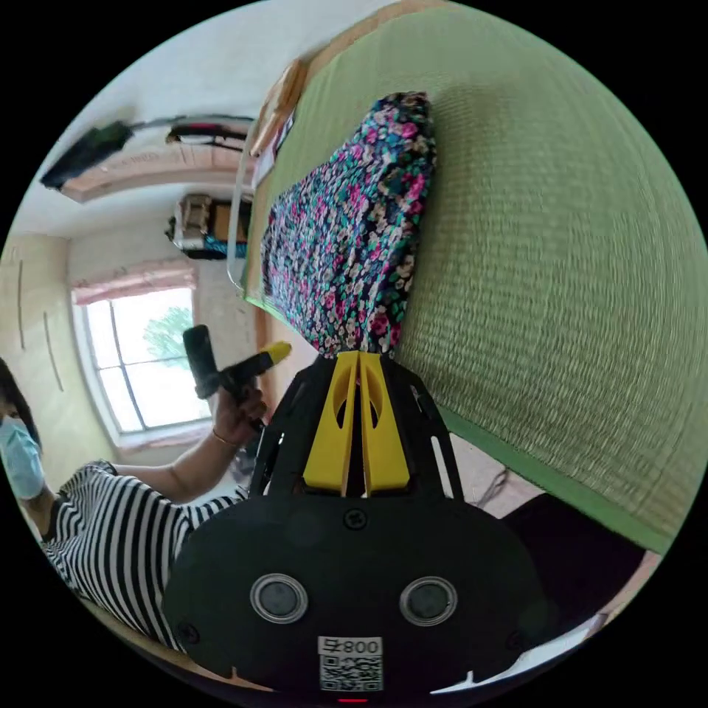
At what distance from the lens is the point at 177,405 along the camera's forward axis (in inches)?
126.12

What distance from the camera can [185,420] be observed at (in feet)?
11.048

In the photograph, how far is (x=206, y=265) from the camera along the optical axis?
100.68 inches

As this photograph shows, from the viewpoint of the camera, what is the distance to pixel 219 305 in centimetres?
296.7

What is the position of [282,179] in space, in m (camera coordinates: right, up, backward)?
(-0.208, 0.505, -0.427)

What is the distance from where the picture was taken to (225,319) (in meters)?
3.114

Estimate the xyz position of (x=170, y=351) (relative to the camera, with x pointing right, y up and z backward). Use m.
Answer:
(-3.325, 0.179, -2.829)

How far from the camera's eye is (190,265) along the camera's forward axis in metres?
2.395

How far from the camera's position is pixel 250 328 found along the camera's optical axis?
3.404 metres

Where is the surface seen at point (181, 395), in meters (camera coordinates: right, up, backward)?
(-3.439, -0.666, -3.198)

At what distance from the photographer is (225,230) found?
6.623 ft

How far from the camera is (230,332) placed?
10.625 feet
